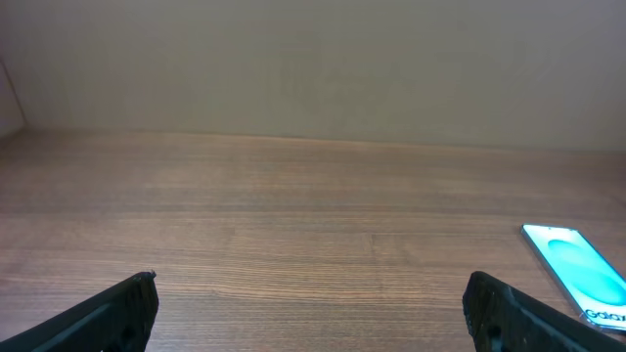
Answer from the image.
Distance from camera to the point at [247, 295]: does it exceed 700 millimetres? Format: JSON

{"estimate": false}

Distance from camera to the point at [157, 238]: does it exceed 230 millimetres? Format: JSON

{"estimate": true}

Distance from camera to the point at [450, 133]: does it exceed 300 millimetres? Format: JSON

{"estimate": true}

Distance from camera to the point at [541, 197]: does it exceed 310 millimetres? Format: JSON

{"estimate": true}

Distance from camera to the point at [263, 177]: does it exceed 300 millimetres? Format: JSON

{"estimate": true}

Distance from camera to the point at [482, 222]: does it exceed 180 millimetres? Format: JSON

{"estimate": true}

